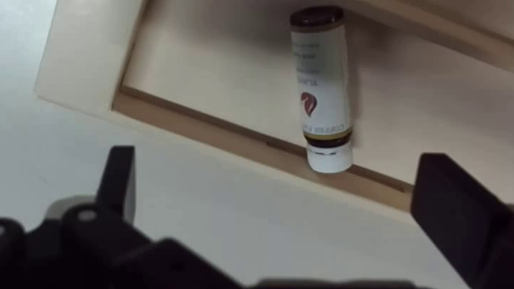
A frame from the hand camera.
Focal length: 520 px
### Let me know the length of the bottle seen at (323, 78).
8.2 cm

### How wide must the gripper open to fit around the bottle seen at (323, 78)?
2.3 cm

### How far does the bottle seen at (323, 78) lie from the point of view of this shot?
24.0 cm

